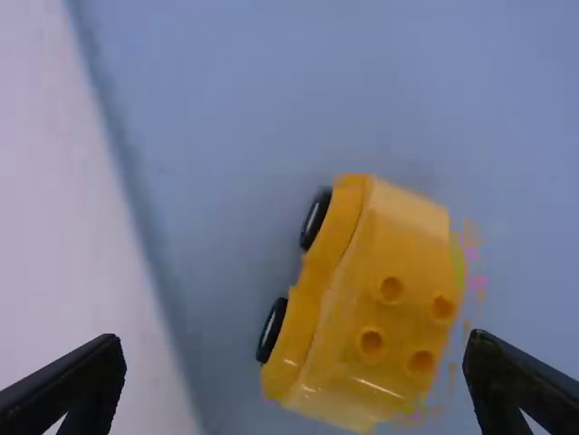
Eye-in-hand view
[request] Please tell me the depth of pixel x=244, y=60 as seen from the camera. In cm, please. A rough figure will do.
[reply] 16 cm
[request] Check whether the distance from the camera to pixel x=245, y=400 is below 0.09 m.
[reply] no
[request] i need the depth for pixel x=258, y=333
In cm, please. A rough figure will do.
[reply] 16 cm
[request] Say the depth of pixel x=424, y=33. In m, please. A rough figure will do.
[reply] 0.17 m
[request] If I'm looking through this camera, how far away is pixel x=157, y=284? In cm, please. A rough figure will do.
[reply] 15 cm
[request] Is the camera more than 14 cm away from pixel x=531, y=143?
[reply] yes
